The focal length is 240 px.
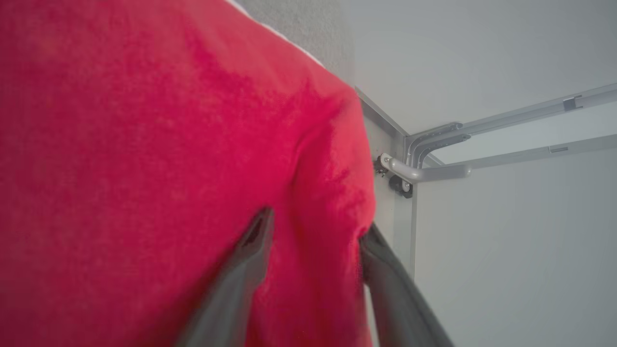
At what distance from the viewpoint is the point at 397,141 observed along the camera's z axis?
2.838ft

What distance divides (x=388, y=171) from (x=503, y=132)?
32.3 cm

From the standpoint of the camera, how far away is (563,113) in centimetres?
53.5

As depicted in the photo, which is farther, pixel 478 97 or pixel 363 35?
pixel 478 97

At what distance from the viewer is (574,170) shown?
0.47 meters

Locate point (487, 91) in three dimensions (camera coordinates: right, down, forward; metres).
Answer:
(0.442, -0.250, 0.573)

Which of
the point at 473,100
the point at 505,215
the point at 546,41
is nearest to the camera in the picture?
the point at 546,41

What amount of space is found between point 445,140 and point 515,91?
232mm

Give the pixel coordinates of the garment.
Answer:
[145, 145]

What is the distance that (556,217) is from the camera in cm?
46.7

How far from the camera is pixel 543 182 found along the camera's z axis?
1.670 ft

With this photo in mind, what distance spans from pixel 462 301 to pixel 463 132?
18.91 inches

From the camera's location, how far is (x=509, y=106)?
601 millimetres

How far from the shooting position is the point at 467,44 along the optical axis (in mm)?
473

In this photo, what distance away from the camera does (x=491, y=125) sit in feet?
2.14

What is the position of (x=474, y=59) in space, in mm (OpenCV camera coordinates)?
(359, -288, 500)

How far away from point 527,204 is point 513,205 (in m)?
0.03

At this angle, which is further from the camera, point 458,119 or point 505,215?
point 458,119
